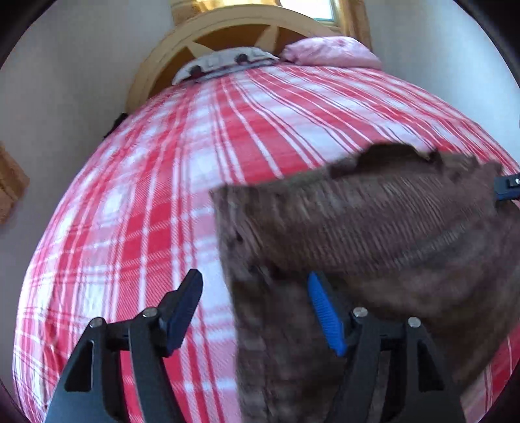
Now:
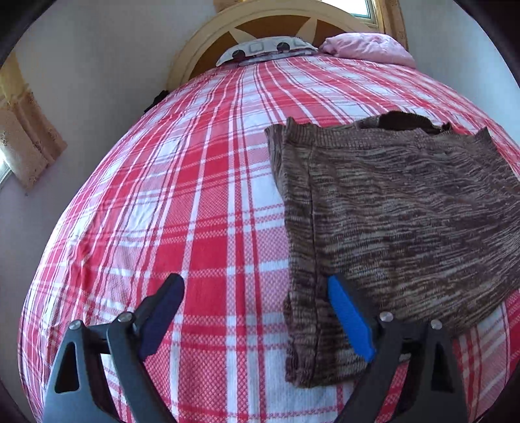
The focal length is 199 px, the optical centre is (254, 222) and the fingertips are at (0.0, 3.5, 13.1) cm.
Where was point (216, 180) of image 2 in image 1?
[159, 262]
